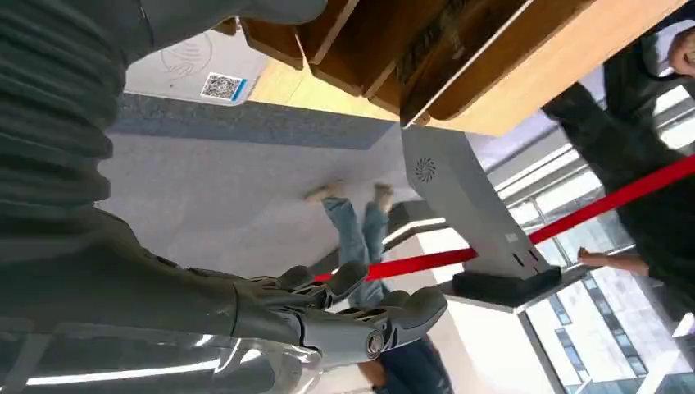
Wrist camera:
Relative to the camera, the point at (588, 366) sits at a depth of three hundred forty-six centimetres.
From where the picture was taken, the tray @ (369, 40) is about fifteen centimetres away.
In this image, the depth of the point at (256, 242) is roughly three hundred fourteen centimetres.
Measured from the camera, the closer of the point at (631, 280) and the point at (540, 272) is the point at (540, 272).
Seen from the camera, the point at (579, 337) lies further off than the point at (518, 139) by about sixty-five centimetres.
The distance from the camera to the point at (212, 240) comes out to two hundred seventy-four centimetres.
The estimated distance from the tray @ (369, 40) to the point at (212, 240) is two hundred eighty-two centimetres.
